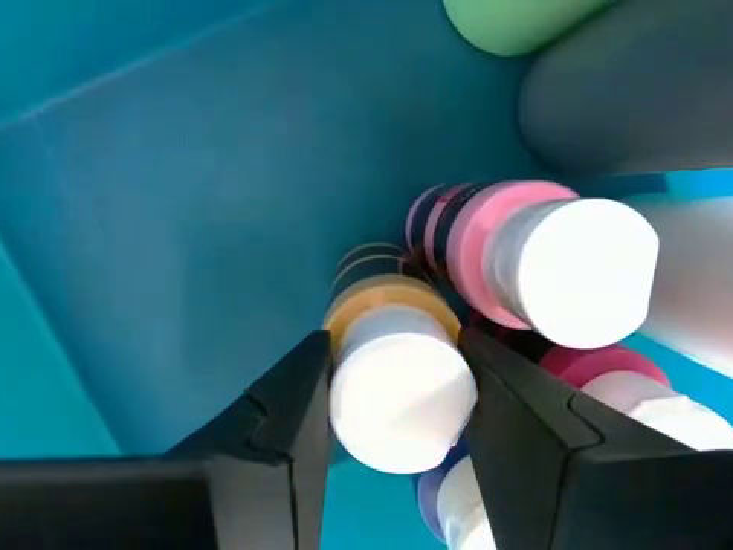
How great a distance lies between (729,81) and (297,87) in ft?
0.405

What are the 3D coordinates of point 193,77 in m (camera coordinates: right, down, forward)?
(-0.059, -0.067, 0.166)

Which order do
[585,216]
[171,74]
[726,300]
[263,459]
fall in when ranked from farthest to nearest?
[171,74] > [726,300] > [585,216] > [263,459]

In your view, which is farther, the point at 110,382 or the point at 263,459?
the point at 110,382

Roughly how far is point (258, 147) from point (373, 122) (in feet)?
0.134

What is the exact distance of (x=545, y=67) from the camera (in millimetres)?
155

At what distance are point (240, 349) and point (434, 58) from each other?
0.407ft

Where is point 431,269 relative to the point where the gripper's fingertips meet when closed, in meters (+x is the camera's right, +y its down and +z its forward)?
(0.010, -0.020, 0.034)

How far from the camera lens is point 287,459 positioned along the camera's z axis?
0.060m

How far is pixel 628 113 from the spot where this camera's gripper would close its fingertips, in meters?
0.080

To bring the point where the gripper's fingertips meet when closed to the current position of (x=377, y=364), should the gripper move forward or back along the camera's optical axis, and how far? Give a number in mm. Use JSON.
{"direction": "back", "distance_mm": 25}

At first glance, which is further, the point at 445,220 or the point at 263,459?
the point at 445,220

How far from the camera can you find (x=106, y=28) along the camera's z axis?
0.142m

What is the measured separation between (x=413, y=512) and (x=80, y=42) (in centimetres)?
19.6

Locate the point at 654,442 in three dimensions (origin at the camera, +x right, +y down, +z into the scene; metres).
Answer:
(0.036, 0.021, 0.062)

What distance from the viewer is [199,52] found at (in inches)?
6.49

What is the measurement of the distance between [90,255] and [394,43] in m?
0.129

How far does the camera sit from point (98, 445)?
17.9 centimetres

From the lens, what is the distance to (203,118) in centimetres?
16.8

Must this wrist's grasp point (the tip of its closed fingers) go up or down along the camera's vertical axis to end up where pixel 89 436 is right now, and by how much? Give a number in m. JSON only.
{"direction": "down", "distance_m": 0.040}

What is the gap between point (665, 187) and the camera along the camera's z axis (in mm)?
179

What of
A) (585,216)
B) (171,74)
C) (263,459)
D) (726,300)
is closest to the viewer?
(263,459)

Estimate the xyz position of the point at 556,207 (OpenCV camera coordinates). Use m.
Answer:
(0.032, -0.011, 0.083)

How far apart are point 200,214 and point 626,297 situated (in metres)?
0.138

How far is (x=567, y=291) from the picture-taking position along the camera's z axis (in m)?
0.084

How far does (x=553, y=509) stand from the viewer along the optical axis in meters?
0.066

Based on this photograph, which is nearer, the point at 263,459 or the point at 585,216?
the point at 263,459
